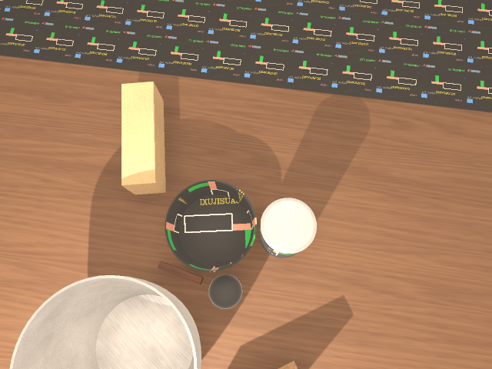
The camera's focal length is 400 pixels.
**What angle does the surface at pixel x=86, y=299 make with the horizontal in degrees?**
81 degrees

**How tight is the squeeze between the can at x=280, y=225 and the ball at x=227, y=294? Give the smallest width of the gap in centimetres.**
5.6 centimeters

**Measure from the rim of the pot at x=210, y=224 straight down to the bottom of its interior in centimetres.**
5.7 centimeters

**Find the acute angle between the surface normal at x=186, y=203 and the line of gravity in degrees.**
82 degrees

